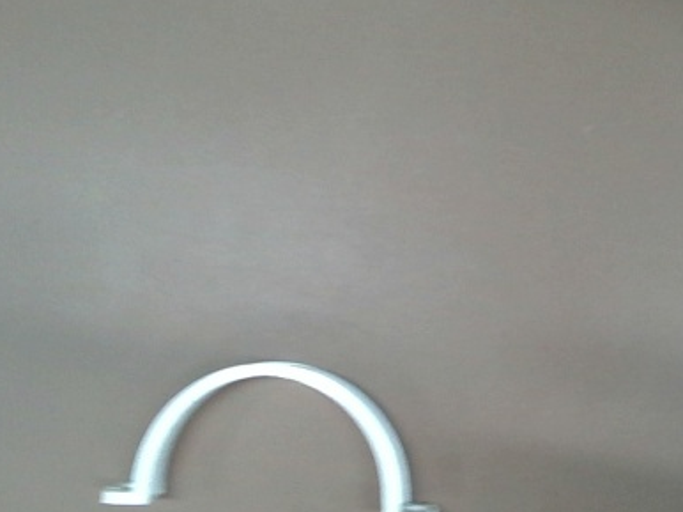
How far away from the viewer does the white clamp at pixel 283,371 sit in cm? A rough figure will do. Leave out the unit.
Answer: 42
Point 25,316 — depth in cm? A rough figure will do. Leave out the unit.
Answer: 47
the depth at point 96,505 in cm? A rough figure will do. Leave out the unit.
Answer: 46
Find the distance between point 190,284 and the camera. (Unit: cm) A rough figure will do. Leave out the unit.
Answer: 45
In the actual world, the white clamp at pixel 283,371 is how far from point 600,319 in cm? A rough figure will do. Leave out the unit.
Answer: 20
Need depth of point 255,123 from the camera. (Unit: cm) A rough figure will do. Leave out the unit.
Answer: 45
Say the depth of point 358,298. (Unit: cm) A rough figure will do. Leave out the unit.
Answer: 43
